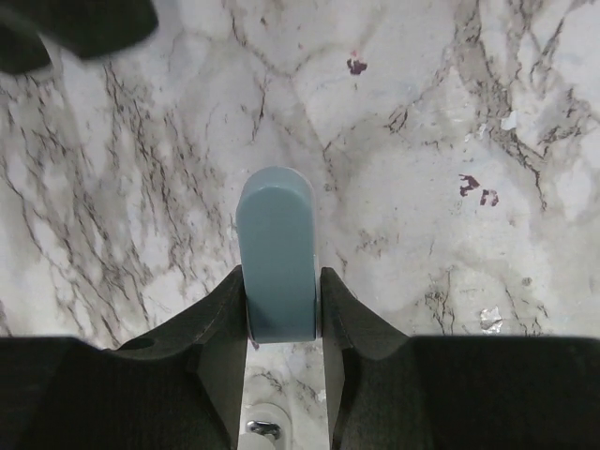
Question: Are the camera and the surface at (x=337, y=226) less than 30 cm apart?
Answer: yes

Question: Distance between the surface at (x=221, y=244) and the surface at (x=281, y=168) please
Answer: 10.3 cm

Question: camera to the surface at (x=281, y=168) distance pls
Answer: 10.9 cm

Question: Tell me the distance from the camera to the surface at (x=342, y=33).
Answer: 17.9 cm

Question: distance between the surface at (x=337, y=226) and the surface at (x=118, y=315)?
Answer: 14.0 cm

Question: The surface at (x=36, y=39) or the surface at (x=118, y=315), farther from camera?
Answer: the surface at (x=118, y=315)

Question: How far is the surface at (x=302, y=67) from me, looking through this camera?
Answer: 18.4 cm

